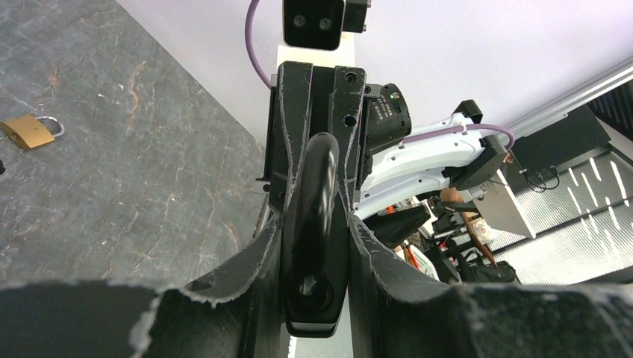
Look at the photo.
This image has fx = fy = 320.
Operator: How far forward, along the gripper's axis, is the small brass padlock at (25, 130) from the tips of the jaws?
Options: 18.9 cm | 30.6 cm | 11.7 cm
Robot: 18.9 cm
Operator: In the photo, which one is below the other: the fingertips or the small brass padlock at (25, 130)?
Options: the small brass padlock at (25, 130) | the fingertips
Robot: the fingertips
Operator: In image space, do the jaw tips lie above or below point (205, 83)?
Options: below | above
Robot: below
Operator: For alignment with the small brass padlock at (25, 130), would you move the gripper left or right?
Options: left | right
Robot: left
